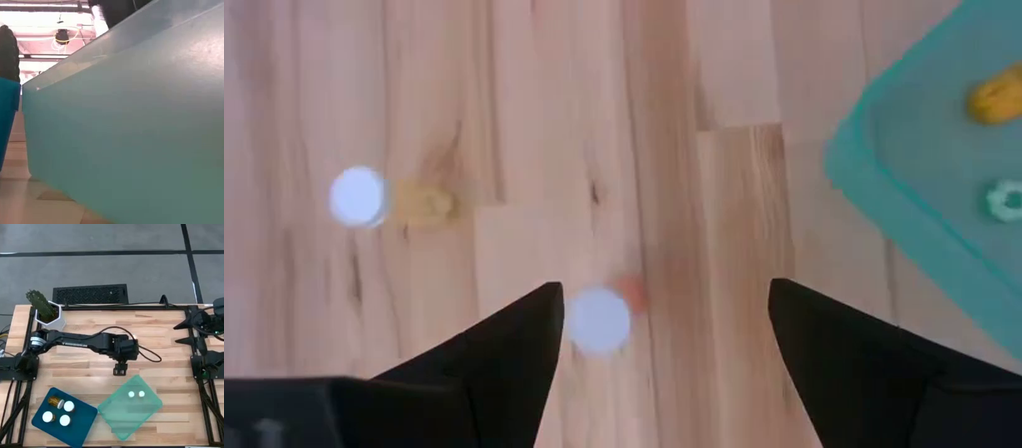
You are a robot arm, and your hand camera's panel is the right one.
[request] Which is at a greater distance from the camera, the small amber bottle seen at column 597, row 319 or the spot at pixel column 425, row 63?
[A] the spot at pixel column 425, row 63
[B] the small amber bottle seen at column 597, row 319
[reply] [A] the spot at pixel column 425, row 63
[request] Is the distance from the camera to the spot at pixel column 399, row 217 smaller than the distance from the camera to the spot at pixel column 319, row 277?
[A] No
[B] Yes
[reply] [B] Yes
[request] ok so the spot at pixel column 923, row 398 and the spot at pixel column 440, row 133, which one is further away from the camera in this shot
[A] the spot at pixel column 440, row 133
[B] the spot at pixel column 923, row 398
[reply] [A] the spot at pixel column 440, row 133
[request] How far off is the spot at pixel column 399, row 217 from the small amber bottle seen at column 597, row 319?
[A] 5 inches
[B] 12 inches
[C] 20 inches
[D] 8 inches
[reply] [A] 5 inches
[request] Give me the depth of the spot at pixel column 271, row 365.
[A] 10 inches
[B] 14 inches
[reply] [A] 10 inches
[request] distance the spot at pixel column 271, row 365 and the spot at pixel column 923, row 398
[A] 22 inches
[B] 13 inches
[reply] [B] 13 inches
